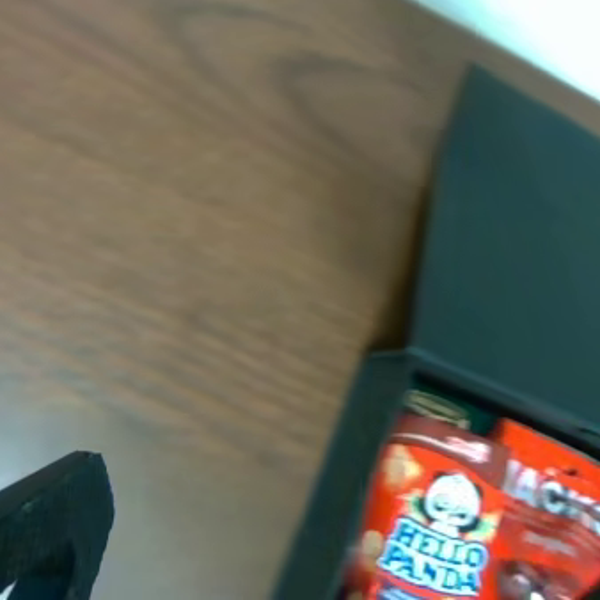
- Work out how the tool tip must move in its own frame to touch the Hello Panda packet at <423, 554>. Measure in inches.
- right 1.1 in; down 7.0 in; forward 5.0 in
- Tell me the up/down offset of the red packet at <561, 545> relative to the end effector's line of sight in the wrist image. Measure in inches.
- down 8.5 in
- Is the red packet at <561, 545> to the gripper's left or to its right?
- right
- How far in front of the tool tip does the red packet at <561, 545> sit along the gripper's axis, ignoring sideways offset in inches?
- around 6.4 in
